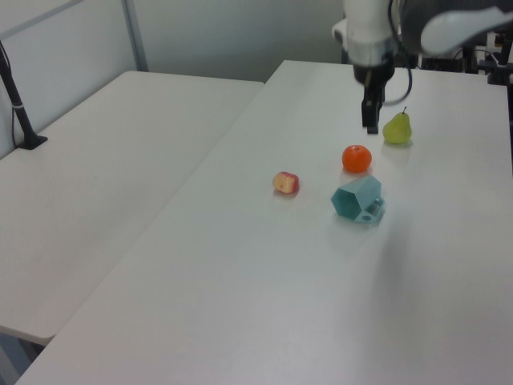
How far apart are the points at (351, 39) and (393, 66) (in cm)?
10.7
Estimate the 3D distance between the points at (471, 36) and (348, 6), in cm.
19.5
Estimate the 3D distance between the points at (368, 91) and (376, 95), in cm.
1.7
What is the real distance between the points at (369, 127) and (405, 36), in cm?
25.1
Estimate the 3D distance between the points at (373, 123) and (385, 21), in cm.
20.0
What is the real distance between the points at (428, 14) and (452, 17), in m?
0.033
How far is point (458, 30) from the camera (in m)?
0.705
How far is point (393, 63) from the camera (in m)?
0.889
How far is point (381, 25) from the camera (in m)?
0.800
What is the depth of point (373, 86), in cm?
90.3
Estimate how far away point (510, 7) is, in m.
0.693
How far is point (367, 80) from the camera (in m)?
0.896
